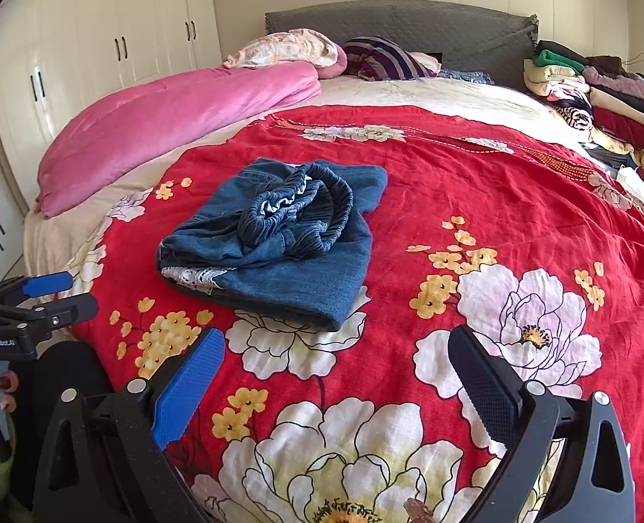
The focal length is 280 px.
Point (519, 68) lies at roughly one hundred seventeen centimetres from the camera.
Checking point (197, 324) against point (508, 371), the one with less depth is point (508, 371).
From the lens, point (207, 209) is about twenty-six centimetres away.
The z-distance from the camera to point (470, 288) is twenty centimetres.
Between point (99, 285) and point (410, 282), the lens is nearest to point (410, 282).
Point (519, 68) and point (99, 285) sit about two hundred twenty-seven centimetres from each other.
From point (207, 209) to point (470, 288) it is twenty-five centimetres.
